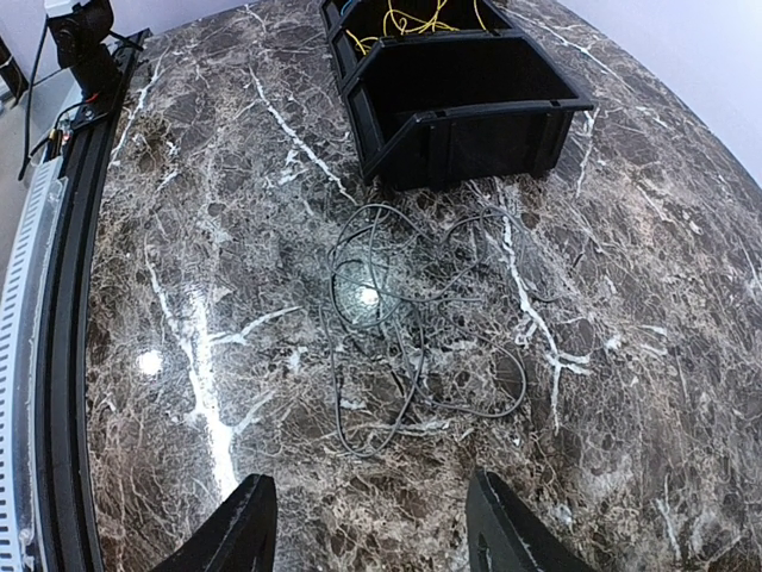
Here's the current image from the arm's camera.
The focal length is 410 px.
State the distance between the gripper fingertips and the black edge rail at pixel x=64, y=493. A rough figure will do. 27 cm
